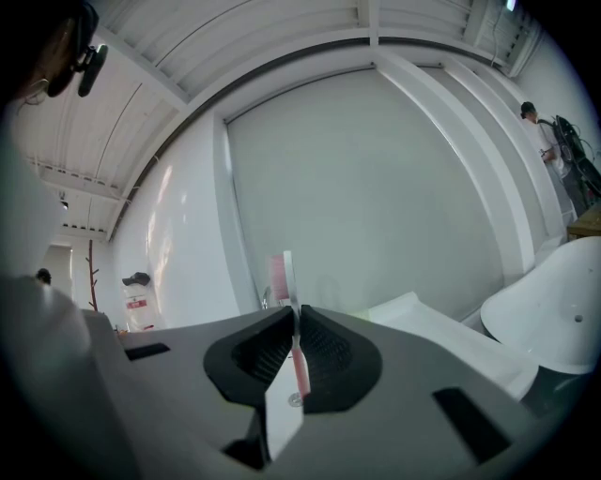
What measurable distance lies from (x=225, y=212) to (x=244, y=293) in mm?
484

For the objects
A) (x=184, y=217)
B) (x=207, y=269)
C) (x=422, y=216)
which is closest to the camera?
(x=422, y=216)

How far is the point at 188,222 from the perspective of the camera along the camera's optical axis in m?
0.79

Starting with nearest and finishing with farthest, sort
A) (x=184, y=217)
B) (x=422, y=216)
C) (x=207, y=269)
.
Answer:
(x=422, y=216)
(x=207, y=269)
(x=184, y=217)

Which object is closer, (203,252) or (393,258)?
(393,258)

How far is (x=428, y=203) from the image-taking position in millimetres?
581

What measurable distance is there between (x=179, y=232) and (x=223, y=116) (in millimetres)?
1182

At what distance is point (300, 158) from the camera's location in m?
0.80

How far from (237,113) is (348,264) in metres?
1.62

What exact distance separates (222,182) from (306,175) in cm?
55.7

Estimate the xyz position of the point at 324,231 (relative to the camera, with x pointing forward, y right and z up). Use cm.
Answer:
(70.7, 11.9, 3.0)

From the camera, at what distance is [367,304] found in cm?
60.4

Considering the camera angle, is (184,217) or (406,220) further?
(184,217)

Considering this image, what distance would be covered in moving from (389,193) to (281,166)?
644 mm

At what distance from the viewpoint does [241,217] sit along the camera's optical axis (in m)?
0.86

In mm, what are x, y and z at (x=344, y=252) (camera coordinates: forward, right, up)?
(669, 211, -76)

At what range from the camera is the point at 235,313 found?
609 mm

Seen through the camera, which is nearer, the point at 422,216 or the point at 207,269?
the point at 422,216

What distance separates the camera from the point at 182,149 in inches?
38.83

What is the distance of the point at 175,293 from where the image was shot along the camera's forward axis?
0.77 metres

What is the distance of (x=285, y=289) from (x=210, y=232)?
30.57 inches

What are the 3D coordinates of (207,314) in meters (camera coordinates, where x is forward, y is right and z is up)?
(0.661, -0.534, -0.443)

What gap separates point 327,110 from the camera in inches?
31.68
